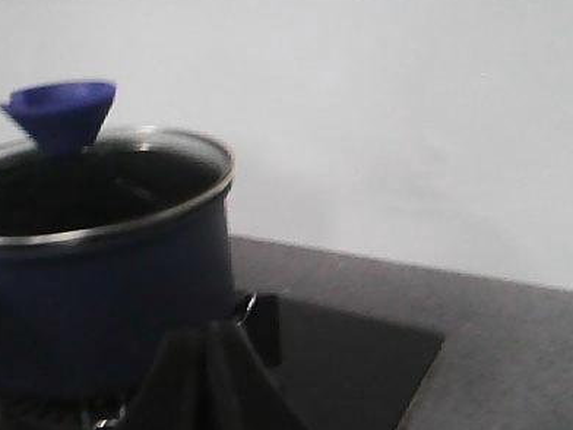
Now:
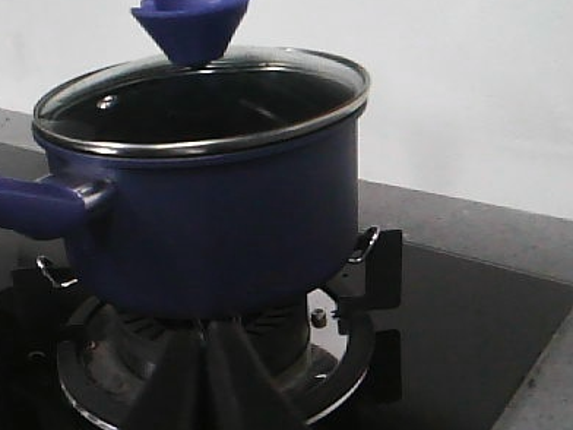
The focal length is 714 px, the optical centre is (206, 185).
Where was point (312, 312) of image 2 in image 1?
hidden
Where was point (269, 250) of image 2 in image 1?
[147, 329]
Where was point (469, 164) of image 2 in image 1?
[342, 219]
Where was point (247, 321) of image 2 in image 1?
[132, 397]
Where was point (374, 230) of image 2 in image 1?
[250, 297]
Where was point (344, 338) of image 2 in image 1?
hidden
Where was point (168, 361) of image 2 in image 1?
on the gripper
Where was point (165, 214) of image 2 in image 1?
[41, 302]
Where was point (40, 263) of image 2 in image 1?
out of view
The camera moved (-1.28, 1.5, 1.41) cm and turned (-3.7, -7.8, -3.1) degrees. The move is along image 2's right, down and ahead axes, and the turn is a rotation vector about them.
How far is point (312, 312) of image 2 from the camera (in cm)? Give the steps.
In image 1: hidden, so can't triangulate
Depth ≈ 42.0 cm
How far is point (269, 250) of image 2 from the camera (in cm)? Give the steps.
In image 1: (147, 329)
Lens distortion: small
With the camera's turn undone = (147, 329) rotated by (3.7, 7.8, 3.1) degrees = (238, 280)
Disparity in x = 238 - 269 = -31 px
Pixels from centre = 238 - 206 = 32 px
Depth = (focal length · move right - pixels from centre · move ahead) / disparity = (714 · (-1.28) - 32 · 1.41) / (-31) = (-913.92 - 45.12) / (-31) = -959.04 / (-31) = 30.9 cm
